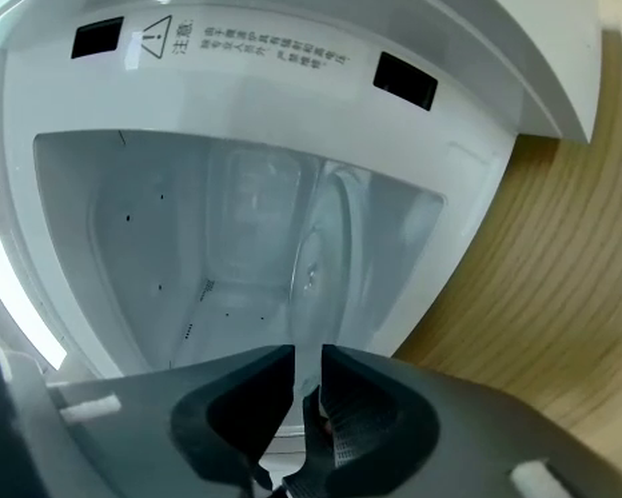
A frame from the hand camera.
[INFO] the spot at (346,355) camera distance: 9 cm
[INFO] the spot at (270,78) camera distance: 4 cm
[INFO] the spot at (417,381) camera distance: 6 cm
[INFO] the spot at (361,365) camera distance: 8 cm
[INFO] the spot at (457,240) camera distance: 8 cm
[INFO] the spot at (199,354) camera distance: 26 cm
